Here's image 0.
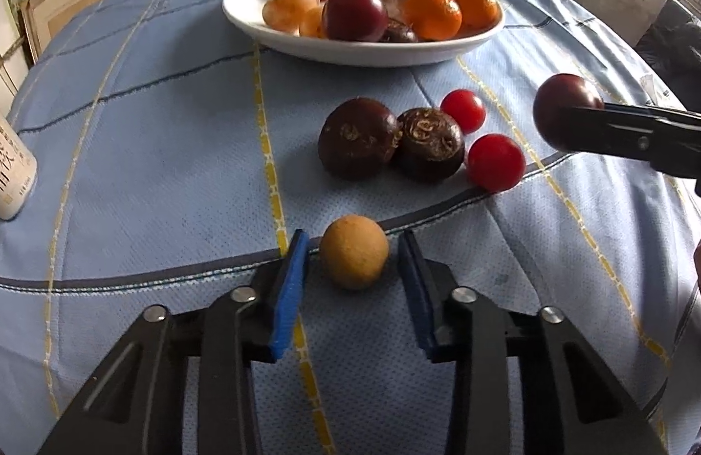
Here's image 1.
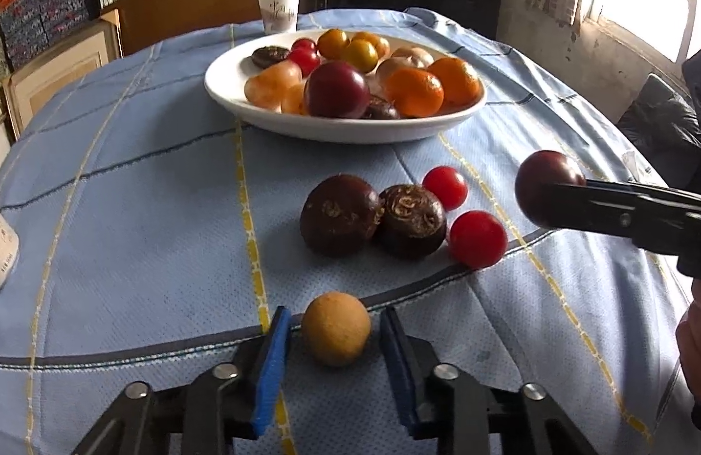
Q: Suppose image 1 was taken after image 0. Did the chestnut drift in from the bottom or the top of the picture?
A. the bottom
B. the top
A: B
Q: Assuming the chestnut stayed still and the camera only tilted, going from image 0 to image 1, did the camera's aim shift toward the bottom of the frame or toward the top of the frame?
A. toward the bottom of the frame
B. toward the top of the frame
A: B
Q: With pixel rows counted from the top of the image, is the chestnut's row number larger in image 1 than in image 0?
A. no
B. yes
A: B
